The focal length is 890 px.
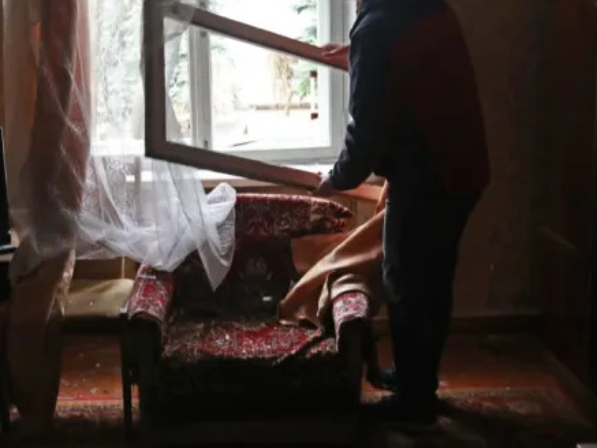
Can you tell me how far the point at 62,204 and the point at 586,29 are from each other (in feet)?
5.90

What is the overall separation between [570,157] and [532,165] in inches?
17.0

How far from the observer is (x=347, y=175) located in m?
2.75

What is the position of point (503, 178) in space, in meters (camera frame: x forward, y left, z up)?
(3.64, -0.80, 0.18)

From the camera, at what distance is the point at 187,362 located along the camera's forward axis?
8.51ft

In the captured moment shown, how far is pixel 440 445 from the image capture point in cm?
284

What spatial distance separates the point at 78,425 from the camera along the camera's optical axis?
9.58 feet

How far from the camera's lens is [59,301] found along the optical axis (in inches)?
112

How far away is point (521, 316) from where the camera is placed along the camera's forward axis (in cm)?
376

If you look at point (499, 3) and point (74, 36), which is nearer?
point (74, 36)

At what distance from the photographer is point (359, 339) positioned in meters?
2.63

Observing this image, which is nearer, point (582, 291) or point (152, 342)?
point (152, 342)

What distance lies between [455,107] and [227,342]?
0.98m

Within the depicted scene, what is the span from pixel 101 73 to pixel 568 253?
67.8 inches

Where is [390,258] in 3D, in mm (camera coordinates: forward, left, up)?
(2877, -284, -108)

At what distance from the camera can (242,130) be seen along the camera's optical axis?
3688mm

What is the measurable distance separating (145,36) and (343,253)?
3.15ft

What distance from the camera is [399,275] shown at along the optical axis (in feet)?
9.35

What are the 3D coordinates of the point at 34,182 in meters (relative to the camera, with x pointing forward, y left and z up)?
(2.85, 0.86, 0.14)

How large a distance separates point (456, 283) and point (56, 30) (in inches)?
74.4

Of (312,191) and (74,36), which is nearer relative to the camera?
(74,36)
